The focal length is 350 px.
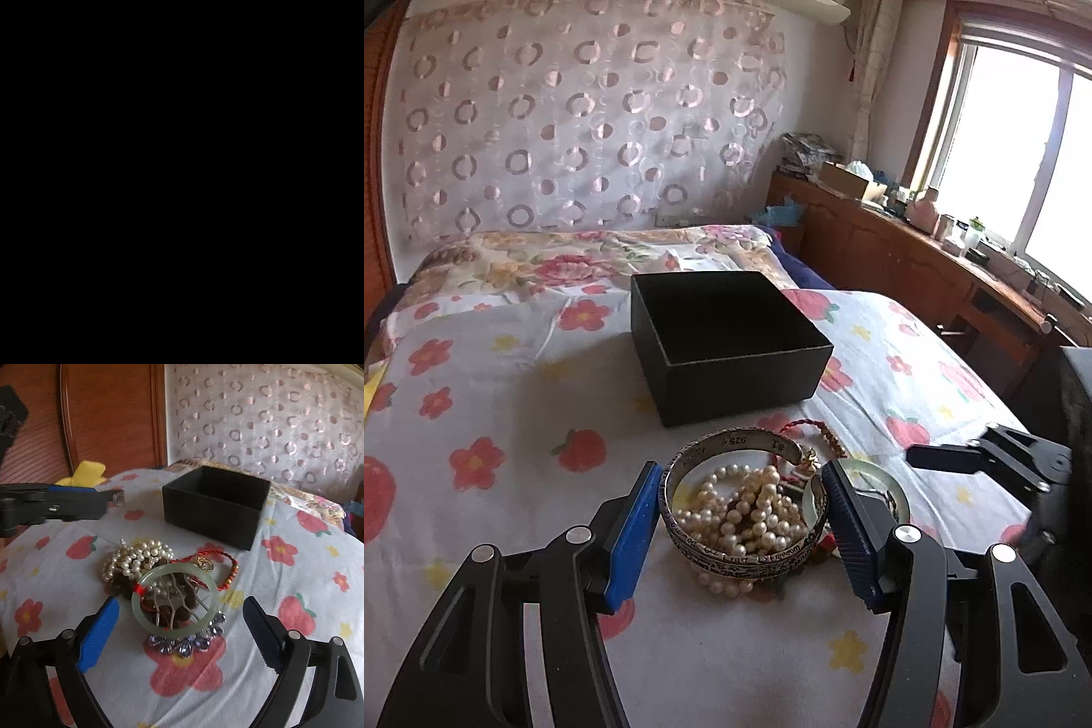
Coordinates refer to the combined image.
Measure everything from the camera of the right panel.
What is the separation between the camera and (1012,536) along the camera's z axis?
0.614 ft

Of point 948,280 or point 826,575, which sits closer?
point 826,575

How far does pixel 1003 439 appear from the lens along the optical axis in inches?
6.65

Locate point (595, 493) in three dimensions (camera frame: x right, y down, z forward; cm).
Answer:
(-8.0, 7.6, 18.4)

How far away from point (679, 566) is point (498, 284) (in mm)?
976

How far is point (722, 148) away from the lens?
1.791 metres

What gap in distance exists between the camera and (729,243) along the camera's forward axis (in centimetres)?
126.9

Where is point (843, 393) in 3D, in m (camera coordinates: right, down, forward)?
(0.103, 0.026, 0.297)

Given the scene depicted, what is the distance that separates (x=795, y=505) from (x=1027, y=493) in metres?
0.142

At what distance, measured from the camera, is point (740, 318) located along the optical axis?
33.8cm

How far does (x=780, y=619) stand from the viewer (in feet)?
0.465

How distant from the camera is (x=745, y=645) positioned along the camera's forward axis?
0.422 ft

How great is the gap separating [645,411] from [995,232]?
6.420 feet

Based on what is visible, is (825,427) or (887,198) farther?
(887,198)

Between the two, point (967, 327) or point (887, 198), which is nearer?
point (967, 327)

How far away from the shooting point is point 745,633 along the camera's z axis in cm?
13.3

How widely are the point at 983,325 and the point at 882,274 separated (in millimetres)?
554
